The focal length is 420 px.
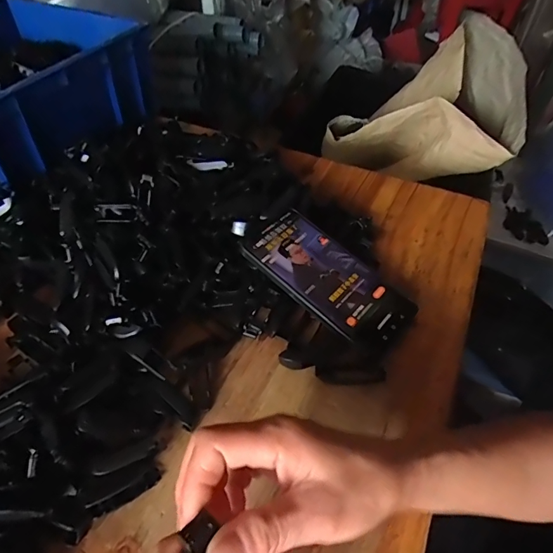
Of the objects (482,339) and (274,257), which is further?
(482,339)

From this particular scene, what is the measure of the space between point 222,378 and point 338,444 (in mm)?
155

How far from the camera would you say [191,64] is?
751 mm

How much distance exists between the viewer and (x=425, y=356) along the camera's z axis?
0.362 m

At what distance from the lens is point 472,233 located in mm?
484

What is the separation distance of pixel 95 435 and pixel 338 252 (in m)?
0.256

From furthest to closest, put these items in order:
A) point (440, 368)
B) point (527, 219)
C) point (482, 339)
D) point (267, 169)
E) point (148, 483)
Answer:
point (527, 219) → point (482, 339) → point (267, 169) → point (440, 368) → point (148, 483)

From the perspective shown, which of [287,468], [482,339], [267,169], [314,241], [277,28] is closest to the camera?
[287,468]

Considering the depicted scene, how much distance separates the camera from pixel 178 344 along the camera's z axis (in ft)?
1.239

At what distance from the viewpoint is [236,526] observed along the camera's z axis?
0.191 m

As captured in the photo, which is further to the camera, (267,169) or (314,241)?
(267,169)

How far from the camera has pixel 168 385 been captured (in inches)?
13.10

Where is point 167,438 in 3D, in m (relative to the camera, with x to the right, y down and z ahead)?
(-0.082, 0.122, 0.317)

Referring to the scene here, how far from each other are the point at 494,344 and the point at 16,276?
0.585 m

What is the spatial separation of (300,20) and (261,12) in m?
0.203

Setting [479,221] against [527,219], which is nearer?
[479,221]

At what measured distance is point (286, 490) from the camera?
0.698ft

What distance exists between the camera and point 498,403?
589 mm

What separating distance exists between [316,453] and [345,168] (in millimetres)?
421

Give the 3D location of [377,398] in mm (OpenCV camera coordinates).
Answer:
(81, 98, 339)

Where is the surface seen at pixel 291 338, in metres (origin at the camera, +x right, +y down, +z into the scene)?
(0.013, 0.054, 0.368)

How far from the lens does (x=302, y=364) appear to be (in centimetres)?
35.5

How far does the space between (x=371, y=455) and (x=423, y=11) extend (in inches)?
92.00
